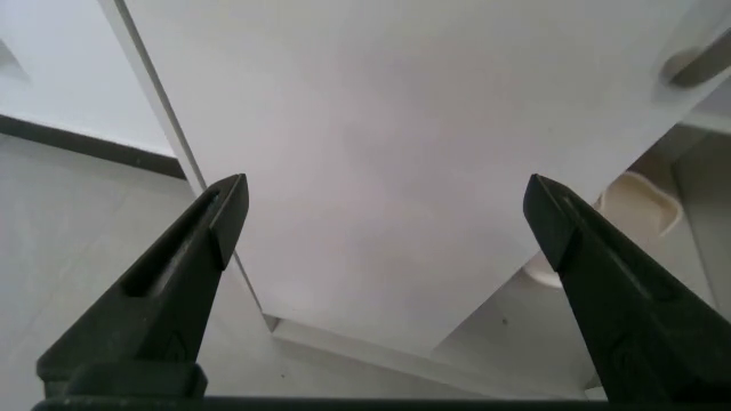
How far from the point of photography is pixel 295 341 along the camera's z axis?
2.093ft

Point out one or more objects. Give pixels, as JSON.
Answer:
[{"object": "door", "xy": [399, 148]}, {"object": "cream slipper", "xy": [634, 211]}]

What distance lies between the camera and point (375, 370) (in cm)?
60.7

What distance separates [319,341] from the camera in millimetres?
640
